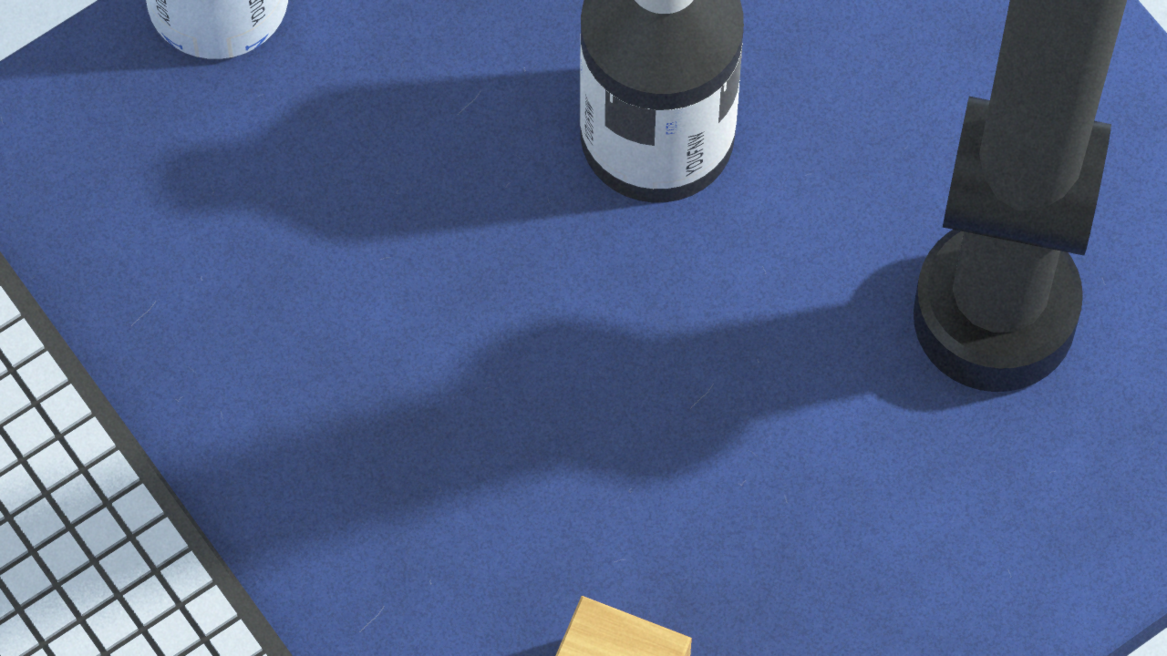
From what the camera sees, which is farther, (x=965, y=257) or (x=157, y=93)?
(x=157, y=93)

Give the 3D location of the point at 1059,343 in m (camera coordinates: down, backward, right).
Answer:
(0.007, -1.909, 0.207)

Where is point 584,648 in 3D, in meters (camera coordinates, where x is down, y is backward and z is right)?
(0.134, -1.835, 0.001)

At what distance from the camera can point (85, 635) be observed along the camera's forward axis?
1.87 meters

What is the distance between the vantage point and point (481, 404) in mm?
1931

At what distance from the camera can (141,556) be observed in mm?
1888

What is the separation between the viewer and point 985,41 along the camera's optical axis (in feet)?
6.57

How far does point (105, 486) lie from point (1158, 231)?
48.1 cm

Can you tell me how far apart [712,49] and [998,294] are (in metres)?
0.16

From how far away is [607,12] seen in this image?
6.116 feet

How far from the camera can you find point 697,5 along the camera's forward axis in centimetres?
185.2

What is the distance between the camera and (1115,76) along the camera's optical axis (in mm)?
1995

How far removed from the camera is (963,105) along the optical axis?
78.29 inches

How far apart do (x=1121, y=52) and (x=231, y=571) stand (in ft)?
1.54

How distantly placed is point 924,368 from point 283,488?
11.29 inches

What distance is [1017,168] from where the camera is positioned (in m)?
1.74

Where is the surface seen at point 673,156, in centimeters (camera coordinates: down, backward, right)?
(-7.5, -192.5, 3.9)

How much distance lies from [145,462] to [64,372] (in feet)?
0.18

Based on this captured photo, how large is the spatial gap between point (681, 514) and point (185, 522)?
21.5 centimetres
